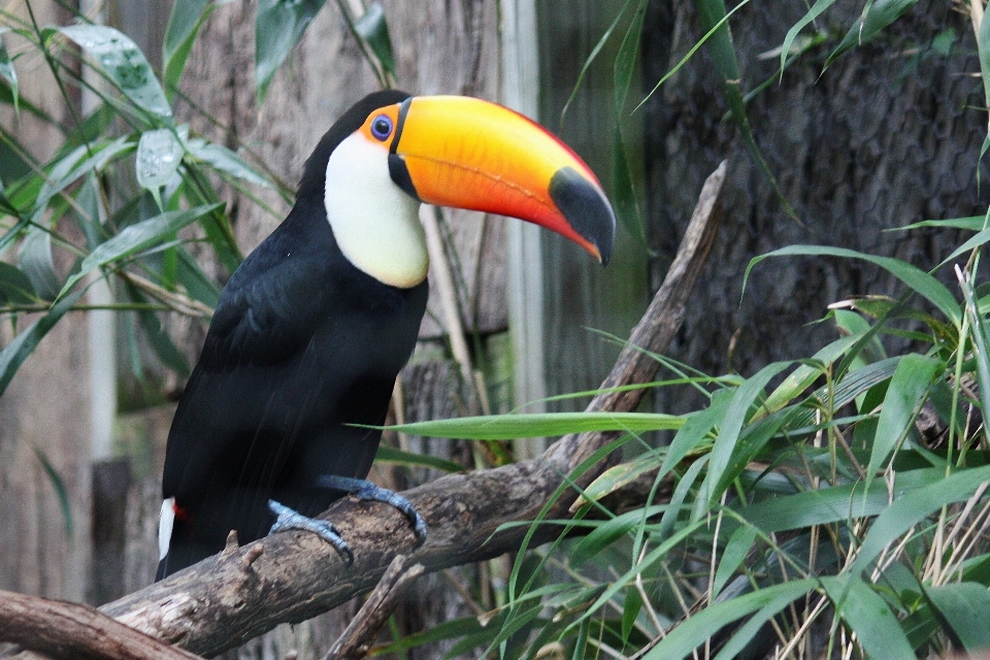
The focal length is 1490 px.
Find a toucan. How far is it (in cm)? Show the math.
Location: (348, 312)
Edges: (158, 576), (500, 106)
Apparent size = sqrt((500 - 158)^2 + (576 - 106)^2) = 581 px
Real size ≈ 47.0 cm
Depth = focal length * real size / apparent size = 1490 * 47.0 / 581 = 120.5 cm
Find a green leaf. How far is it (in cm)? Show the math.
Location: (541, 425)
Edges: (389, 427), (682, 419)
Apparent size = sqrt((682 - 389)^2 + (427 - 419)^2) = 293 px
Real size ≈ 18.4 cm
Depth = focal length * real size / apparent size = 1490 * 18.4 / 293 = 93.6 cm
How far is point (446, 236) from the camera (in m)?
1.465
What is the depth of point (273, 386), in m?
1.195
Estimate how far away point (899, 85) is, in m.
1.331
